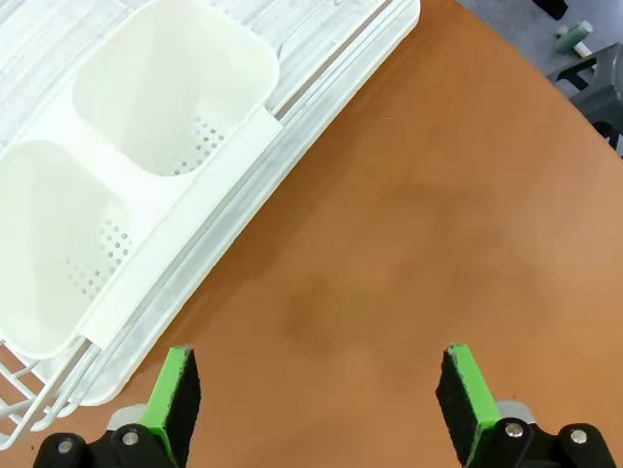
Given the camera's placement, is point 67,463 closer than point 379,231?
Yes

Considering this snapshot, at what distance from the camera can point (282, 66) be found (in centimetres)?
32.5

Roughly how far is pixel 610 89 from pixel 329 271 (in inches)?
36.66

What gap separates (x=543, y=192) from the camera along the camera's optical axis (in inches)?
13.68

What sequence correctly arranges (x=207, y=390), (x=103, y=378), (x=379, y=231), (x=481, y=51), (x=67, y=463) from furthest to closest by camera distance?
(x=481, y=51) > (x=379, y=231) > (x=207, y=390) > (x=103, y=378) > (x=67, y=463)

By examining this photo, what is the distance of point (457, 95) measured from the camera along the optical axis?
13.67 inches

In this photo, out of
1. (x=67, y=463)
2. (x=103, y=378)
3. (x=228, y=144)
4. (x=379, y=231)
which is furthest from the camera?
(x=379, y=231)

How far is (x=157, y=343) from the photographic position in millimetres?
287

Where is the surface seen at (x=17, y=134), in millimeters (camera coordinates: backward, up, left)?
(-292, 81, 236)

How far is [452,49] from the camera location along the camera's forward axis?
1.163 ft

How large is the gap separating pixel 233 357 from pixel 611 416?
358 mm

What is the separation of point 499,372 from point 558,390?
6.9cm

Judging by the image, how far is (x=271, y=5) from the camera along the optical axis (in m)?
0.335

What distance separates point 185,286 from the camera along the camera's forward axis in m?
0.275

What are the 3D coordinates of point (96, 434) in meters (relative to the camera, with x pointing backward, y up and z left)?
(-0.270, -0.144, 0.158)

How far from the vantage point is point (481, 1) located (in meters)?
1.268

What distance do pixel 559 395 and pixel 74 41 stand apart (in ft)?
1.692

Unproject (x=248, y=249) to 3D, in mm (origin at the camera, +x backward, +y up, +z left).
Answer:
(-305, -11, 44)

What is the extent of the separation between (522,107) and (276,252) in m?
0.256

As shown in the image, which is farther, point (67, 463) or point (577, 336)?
point (577, 336)

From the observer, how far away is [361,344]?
307 mm

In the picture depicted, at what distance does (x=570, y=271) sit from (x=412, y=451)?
0.207m

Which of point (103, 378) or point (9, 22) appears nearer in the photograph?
point (103, 378)
